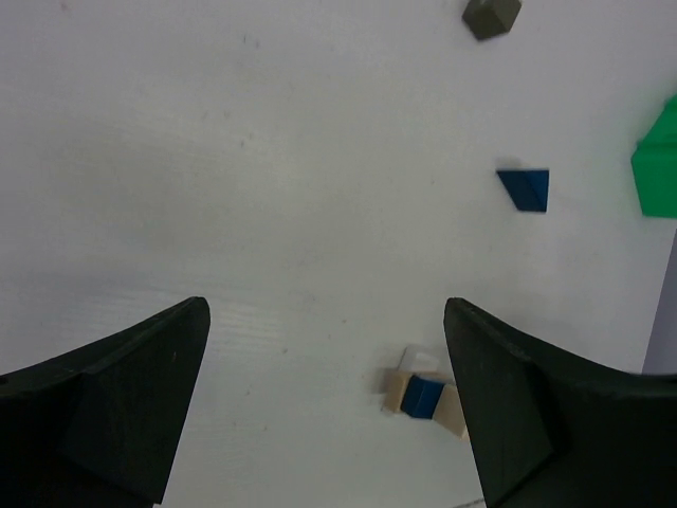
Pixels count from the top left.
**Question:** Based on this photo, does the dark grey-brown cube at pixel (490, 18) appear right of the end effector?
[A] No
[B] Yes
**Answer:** [B] Yes

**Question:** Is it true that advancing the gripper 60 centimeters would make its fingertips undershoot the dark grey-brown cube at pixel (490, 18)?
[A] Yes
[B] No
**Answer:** [B] No

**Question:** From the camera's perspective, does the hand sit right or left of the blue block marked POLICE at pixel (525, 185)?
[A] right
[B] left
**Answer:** [B] left

